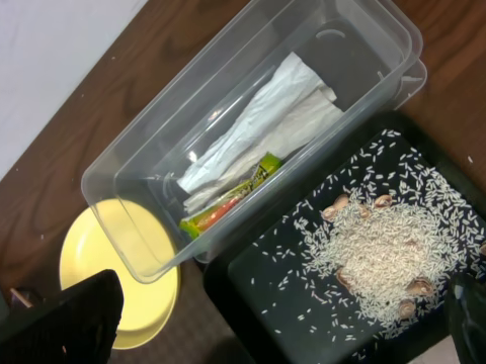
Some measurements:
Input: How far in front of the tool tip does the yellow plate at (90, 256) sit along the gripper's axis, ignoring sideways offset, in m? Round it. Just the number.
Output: 0.29
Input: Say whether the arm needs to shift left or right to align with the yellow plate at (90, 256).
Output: left
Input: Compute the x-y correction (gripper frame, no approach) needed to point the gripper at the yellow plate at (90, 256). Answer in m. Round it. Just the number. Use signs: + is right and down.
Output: (-0.26, 0.21)
